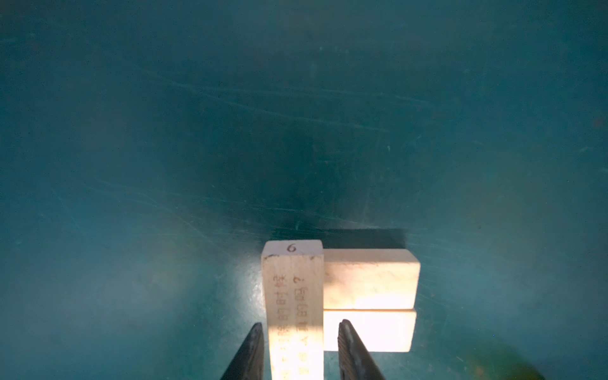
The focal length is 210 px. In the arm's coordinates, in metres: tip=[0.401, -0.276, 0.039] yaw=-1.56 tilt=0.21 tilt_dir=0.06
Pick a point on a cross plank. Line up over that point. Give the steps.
Cross plank: pixel (293, 296)
Going straight down, the gripper lands at: (297, 332)
Error right in the image ≈ -0.002 m
Error up in the image ≈ 0.018 m
Image right, in the arm's axes = (cos(yaw), sin(yaw)) = (cos(-1.56), sin(-1.56)) = (0.011, -1.000)
Image up, in the arm's axes = (-sin(yaw), cos(yaw)) = (1.000, 0.011)
Move = error right × image right + error up × image up = -0.002 × (0.011, -1.000) + 0.018 × (1.000, 0.011) = (0.018, 0.002) m
New position = tip + move = (0.401, -0.276) + (0.018, 0.002) = (0.419, -0.274) m
Distance to move = √(0.018² + 0.002²) = 0.018 m
Lined up to begin with (within 0.02 m)? 0.018 < 0.02, so yes
